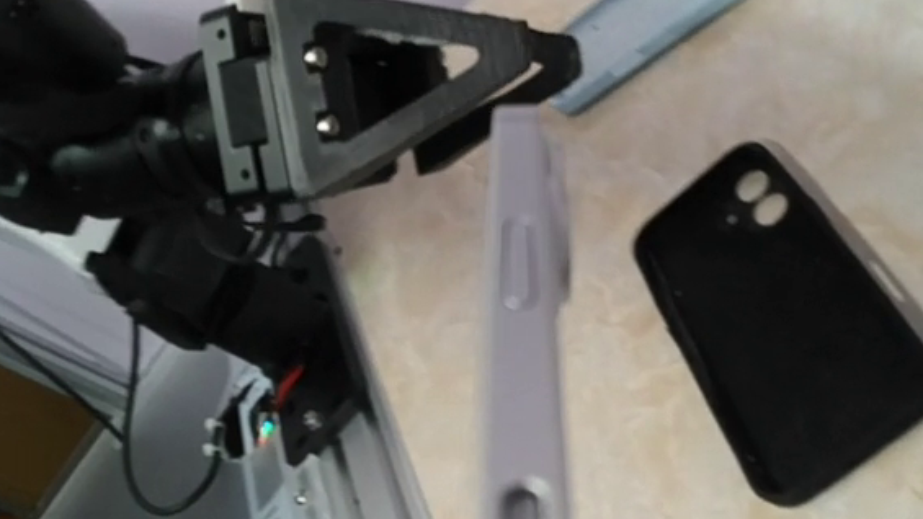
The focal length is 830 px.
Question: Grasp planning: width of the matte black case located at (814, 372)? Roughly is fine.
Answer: ~77 mm

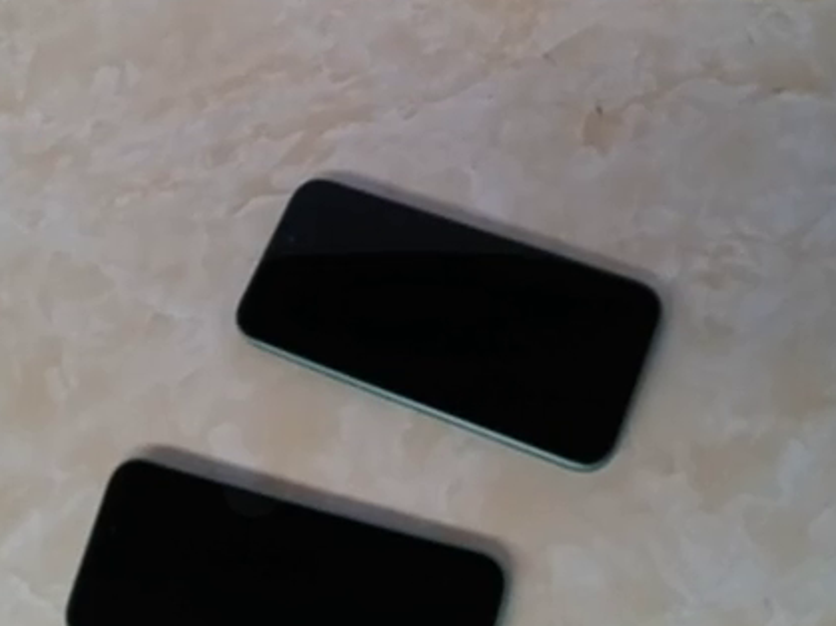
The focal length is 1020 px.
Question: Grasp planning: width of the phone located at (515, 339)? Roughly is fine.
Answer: ~69 mm

